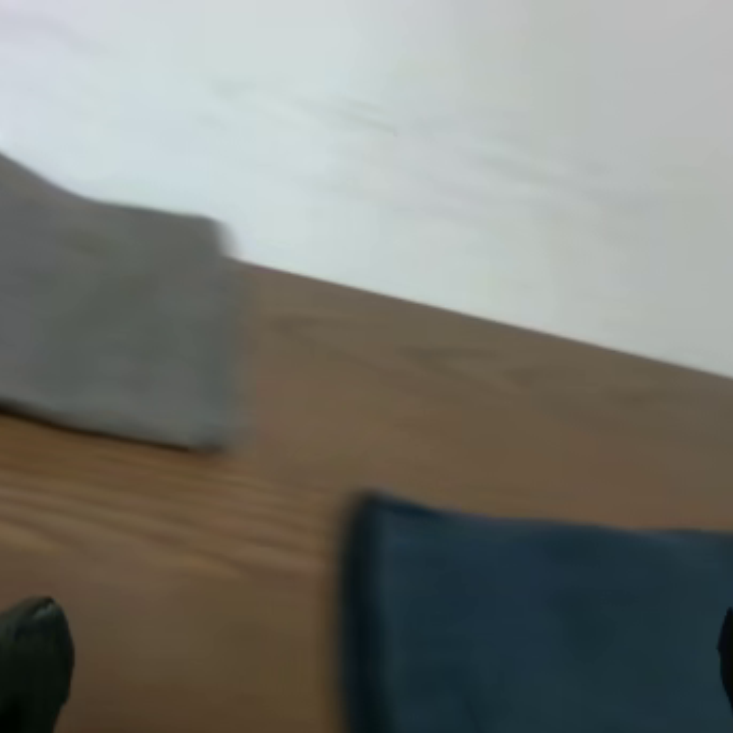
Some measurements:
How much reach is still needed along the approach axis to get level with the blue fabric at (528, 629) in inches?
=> about 7.0 inches
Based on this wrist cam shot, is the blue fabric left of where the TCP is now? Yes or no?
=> no
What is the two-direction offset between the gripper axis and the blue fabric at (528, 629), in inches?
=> 2.5 inches right, then 7.1 inches down
